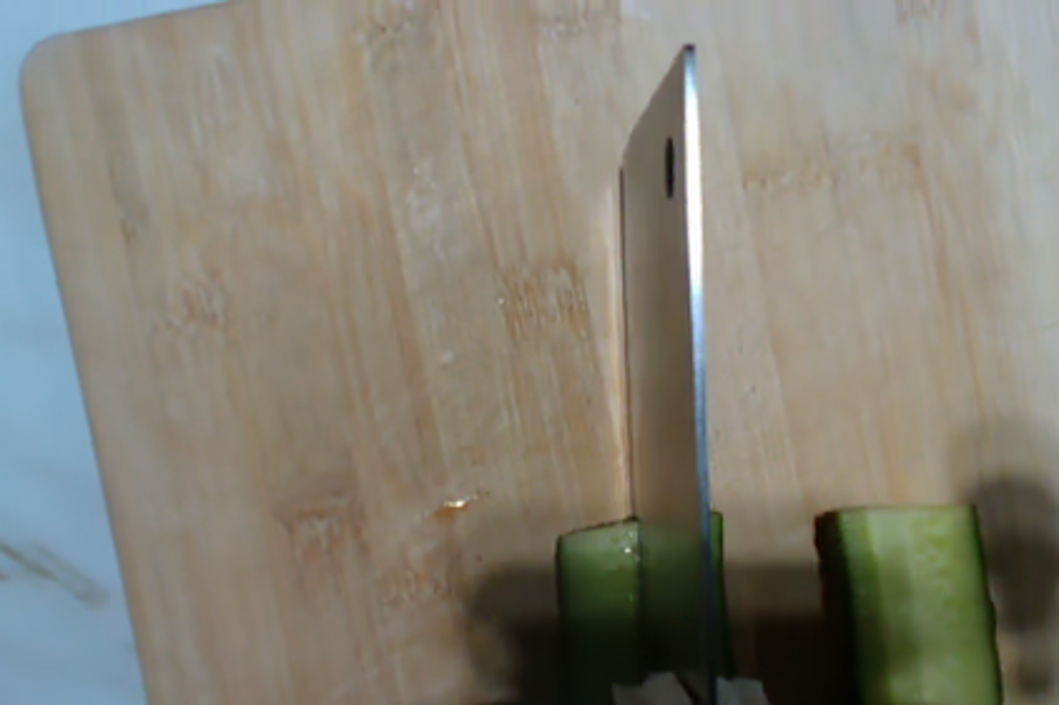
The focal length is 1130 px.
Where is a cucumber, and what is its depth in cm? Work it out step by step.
Pixel: (904, 560)
Opposite edges: (852, 624), (992, 607)
Span in pixels = sqrt((992 - 852)**2 + (624 - 607)**2) = 141 px
True span ~ 3.0 cm
Distance from the camera = focal length * true span / span in pixels = 1130 * 3.0 / 141 = 24.0 cm
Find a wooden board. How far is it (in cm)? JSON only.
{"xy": [329, 164], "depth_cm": 25.8}
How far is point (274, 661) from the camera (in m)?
0.262
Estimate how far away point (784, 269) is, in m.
0.260
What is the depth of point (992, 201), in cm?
25.8
